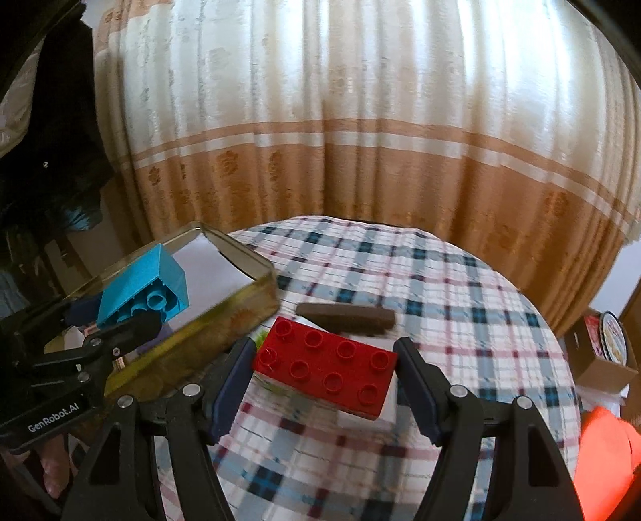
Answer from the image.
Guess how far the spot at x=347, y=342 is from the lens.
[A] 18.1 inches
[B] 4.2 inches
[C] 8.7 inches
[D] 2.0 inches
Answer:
[B]
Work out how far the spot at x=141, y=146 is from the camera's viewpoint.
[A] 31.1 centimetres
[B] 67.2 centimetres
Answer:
[B]
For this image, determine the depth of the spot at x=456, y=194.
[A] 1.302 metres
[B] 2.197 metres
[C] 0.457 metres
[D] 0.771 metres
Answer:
[C]
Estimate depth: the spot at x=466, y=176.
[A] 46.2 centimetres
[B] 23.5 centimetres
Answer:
[A]
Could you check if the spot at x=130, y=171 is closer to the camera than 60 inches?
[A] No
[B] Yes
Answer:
[B]
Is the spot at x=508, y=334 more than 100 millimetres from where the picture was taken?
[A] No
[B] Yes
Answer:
[B]
